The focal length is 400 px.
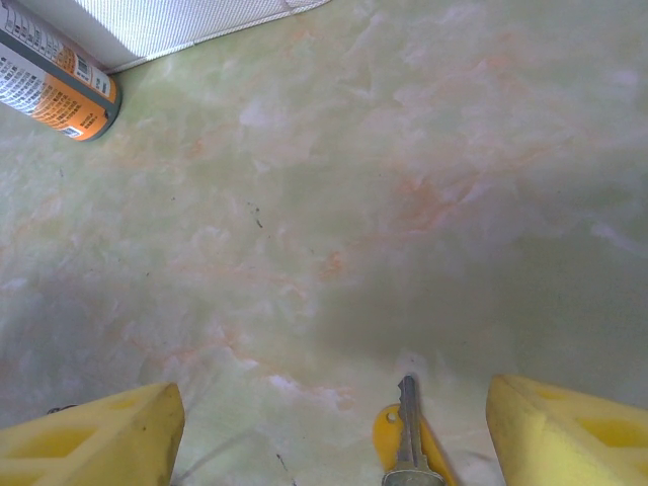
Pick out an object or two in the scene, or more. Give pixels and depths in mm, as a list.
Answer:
- brass key (405, 430): 150 mm
- table (405, 203): 176 mm

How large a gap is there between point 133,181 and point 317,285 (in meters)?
0.15

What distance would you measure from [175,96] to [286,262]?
5.94 inches

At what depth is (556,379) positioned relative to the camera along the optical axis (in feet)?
0.45

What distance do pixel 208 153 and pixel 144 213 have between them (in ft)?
0.18

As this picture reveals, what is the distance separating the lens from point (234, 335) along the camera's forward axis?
0.20 meters

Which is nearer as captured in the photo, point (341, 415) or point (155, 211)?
point (341, 415)

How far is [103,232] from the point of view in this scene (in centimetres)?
25.7

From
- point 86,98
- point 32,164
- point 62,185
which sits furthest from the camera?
point 32,164

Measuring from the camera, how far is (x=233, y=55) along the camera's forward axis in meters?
0.25

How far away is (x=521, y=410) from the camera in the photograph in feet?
0.26

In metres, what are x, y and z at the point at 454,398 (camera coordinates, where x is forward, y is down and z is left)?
(0.148, 0.058, -0.048)

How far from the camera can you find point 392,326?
0.17 m

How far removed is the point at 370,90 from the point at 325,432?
0.16m

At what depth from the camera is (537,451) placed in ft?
0.24

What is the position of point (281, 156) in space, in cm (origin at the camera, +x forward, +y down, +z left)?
(21.2, -4.7, 2.4)

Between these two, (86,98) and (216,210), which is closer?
(216,210)

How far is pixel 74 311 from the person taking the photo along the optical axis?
0.25m
